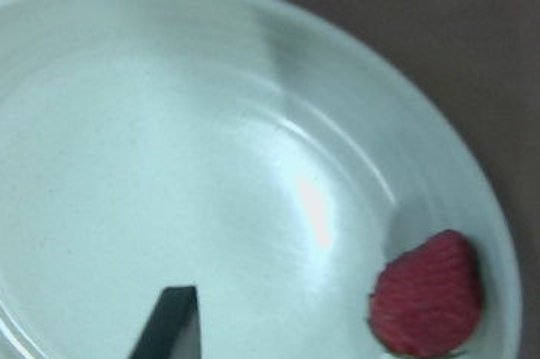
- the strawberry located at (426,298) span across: 3.4 centimeters
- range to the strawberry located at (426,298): 19.2 centimeters
